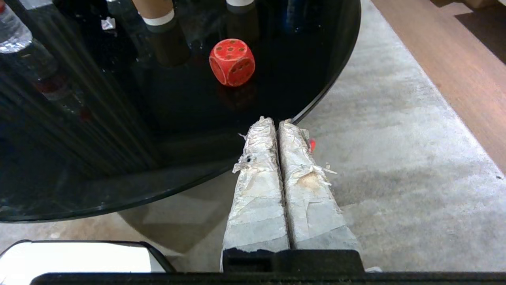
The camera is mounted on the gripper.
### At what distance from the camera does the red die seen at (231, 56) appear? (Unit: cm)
34.2

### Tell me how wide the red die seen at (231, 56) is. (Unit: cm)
6.2

